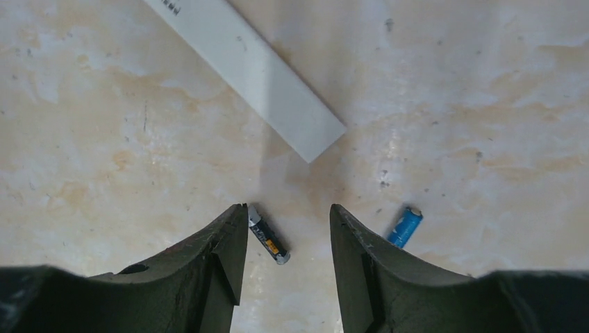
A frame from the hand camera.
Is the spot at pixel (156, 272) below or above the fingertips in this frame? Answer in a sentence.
In the frame, the spot at pixel (156, 272) is below the fingertips.

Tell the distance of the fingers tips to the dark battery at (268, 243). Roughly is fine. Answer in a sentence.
The gap from the gripper tips to the dark battery at (268, 243) is around 5 cm.

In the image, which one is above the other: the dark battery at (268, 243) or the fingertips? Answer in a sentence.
The fingertips appear above the dark battery at (268, 243) in the image.

